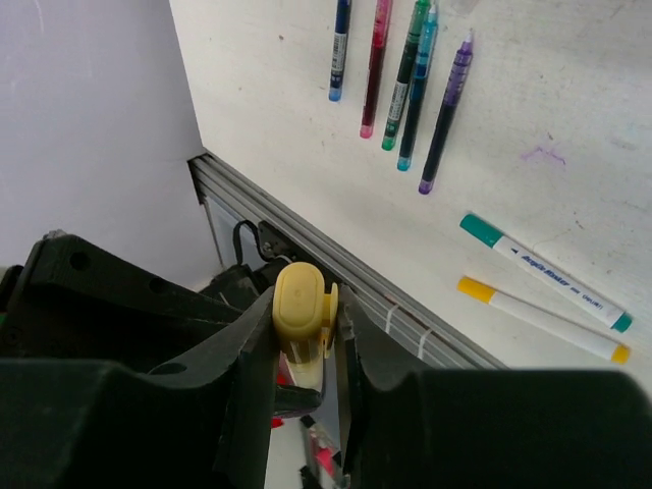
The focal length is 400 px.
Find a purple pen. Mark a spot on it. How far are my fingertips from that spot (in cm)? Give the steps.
Where the fingertips would meet: at (309, 295), depth ≈ 14.9 cm
Purple pen: at (465, 55), depth ≈ 24.3 cm
Ahead = object depth − fingertip depth = 24.3 − 14.9 = 9.4 cm
Right of the fingertips ≈ 9.2 cm
Down from the fingertips ≈ -13.6 cm
Total distance = √(ahead² + right² + down²) = √(9.4² + 9.2² + (-13.6)²) = 18.9 cm
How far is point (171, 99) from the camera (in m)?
0.651
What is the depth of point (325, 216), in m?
0.466
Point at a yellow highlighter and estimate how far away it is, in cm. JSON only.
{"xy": [592, 341], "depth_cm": 26.2}
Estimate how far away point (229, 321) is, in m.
0.184
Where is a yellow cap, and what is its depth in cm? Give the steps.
Position in the image: (472, 287)
Edge pixels: (458, 282), (492, 297)
Apparent span = √((492 − 458)² + (297 − 282)²) = 37 px
Real span ≈ 2.9 cm
Depth = focal length × real span / apparent span = 400 × 2.9 / 37 = 31.4 cm
